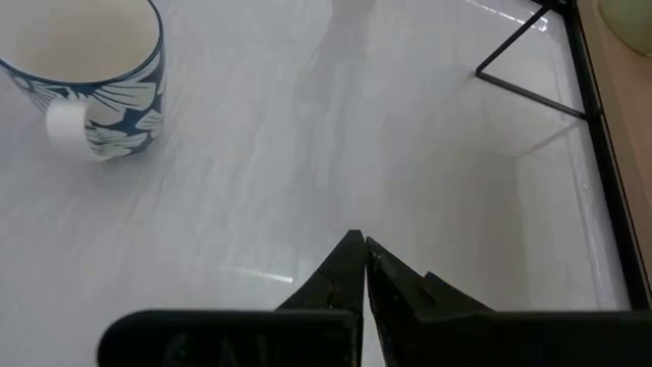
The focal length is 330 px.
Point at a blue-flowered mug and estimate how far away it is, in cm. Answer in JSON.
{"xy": [83, 52], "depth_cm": 21.1}
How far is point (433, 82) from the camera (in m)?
0.414
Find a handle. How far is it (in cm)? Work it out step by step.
Position in the image: (66, 111)
Endpoints: (59, 99), (84, 160)
Apparent size = √((84 − 59)² + (160 − 99)²) = 66 px
Actual size ≈ 3.4 cm
Distance = focal length × actual size / apparent size = 330 × 3.4 / 66 = 17.0 cm
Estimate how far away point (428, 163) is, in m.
0.362
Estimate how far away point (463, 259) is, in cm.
33.1
